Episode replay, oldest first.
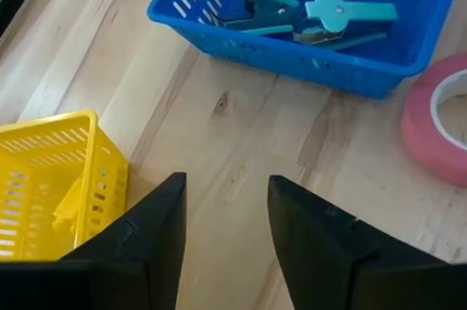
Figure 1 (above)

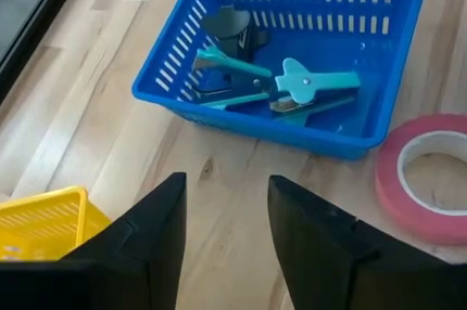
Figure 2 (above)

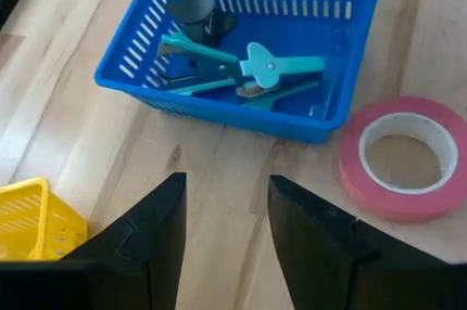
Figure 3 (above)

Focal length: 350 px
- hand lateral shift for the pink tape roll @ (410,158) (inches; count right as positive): 4.3
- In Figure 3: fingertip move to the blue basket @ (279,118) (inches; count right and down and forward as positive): [1.2, 0.0, 2.7]
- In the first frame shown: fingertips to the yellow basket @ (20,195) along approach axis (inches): 5.3
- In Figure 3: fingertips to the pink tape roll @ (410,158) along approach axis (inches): 3.2
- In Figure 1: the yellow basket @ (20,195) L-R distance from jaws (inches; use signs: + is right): -5.7
